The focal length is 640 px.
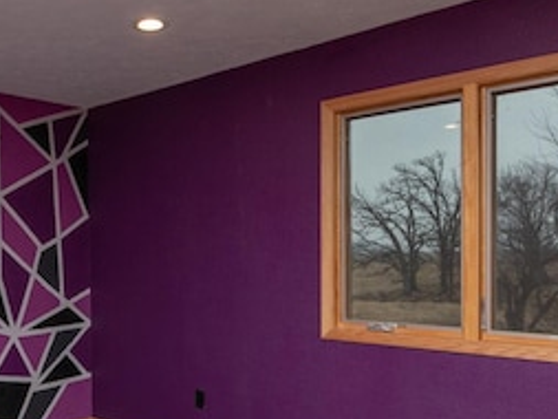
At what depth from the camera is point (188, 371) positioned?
4.22 m

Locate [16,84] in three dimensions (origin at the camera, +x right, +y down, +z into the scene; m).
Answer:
(-1.74, -0.84, 4.12)

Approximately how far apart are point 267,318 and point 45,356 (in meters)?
1.77

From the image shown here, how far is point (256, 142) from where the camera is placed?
13.2 feet

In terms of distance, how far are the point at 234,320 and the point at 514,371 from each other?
1.57 metres

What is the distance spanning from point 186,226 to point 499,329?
1.96 meters

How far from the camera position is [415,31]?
3.52 meters

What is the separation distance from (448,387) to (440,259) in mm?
640

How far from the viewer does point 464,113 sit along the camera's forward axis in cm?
339

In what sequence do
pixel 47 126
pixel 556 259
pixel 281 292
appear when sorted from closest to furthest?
pixel 556 259 → pixel 281 292 → pixel 47 126

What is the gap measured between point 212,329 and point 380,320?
42.6 inches

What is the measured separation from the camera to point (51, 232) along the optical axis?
4.58 m

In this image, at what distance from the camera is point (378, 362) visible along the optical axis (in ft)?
11.5

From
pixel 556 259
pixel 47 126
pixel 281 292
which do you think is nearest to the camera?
pixel 556 259

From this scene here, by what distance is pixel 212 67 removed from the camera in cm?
409

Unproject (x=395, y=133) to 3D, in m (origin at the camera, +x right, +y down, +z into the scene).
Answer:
(0.57, -0.38, 3.71)

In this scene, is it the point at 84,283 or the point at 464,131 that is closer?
the point at 464,131

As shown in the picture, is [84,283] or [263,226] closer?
[263,226]

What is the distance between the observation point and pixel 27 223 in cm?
441

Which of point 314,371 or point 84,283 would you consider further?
point 84,283

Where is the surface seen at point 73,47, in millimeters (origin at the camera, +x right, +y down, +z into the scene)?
(-1128, -889, 3473)

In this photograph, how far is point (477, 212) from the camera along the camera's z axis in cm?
336

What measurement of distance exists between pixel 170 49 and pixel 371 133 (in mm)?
1193
